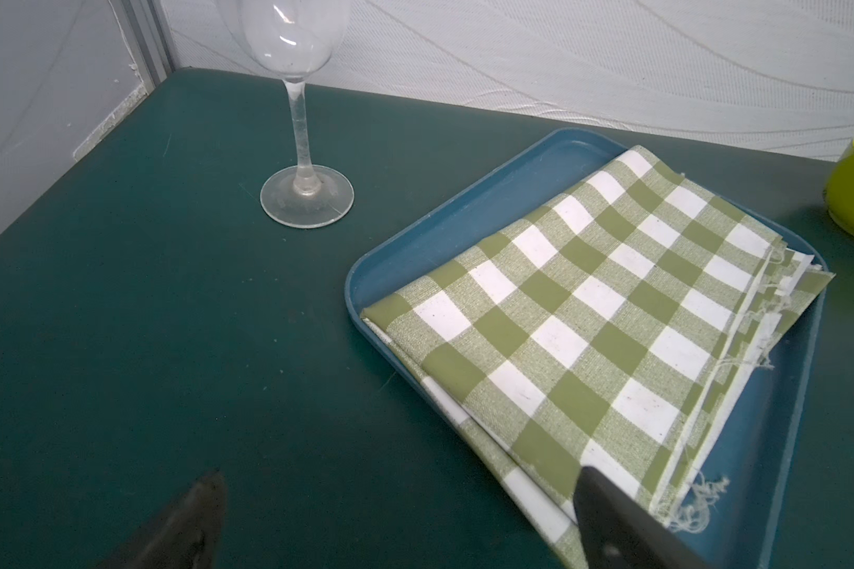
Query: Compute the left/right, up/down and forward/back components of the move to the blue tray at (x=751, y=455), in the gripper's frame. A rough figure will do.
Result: Go 17 centimetres to the right, 6 centimetres down and 6 centimetres forward.
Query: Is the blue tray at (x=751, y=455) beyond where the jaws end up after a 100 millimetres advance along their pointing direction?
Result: Nope.
